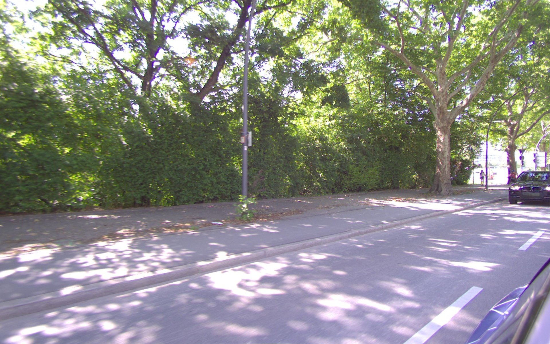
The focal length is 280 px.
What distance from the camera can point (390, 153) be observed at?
1966 centimetres

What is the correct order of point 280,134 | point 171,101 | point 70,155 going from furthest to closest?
point 280,134 → point 171,101 → point 70,155

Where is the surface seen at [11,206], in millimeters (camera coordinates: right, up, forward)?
(-7336, -1016, 8013)

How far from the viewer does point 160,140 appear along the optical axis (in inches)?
376

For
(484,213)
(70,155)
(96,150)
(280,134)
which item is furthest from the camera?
(280,134)

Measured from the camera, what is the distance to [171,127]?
989 centimetres

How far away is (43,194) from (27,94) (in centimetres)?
266

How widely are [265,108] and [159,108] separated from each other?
388cm

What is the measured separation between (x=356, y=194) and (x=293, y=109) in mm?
6618

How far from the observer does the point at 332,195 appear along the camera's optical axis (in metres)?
15.7

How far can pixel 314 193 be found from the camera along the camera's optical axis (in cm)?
1531

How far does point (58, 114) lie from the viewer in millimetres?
7901

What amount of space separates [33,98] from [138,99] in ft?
8.30

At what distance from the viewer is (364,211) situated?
33.0ft

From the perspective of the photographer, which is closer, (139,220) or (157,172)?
(139,220)

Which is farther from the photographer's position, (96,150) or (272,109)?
(272,109)

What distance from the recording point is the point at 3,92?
723cm

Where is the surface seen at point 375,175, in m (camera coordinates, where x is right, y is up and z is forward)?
(6.83, -0.39, 18.58)

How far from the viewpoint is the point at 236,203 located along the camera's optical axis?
7.94m

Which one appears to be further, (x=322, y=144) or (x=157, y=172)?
(x=322, y=144)

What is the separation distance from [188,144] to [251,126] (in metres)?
2.99

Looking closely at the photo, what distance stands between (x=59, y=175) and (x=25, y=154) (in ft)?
3.01

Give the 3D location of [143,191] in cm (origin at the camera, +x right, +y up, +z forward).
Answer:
(-429, -74, 952)
